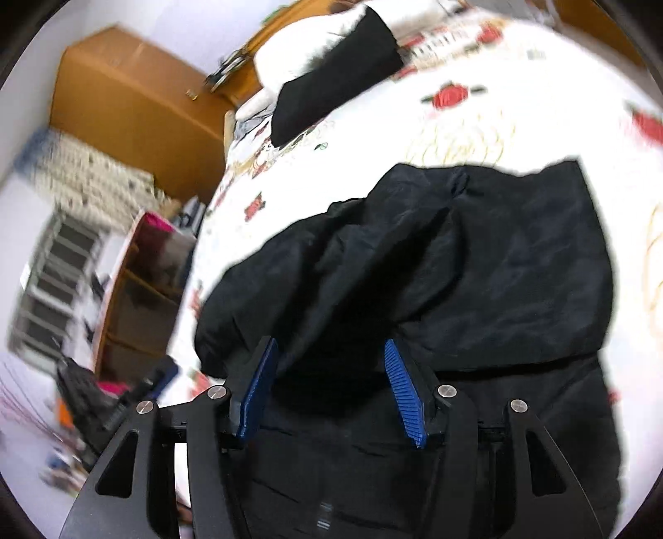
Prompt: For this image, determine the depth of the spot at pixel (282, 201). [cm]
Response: 59.1 centimetres

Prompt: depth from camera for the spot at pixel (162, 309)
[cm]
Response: 138.3 centimetres

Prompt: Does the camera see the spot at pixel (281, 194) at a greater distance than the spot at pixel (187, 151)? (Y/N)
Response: N

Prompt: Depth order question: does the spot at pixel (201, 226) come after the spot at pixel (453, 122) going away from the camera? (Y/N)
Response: Y

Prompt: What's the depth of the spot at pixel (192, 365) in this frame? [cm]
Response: 59.1 centimetres

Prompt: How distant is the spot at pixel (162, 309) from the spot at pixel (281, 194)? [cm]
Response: 129.5 centimetres

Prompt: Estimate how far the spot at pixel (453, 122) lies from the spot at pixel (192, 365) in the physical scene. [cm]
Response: 80.9 centimetres

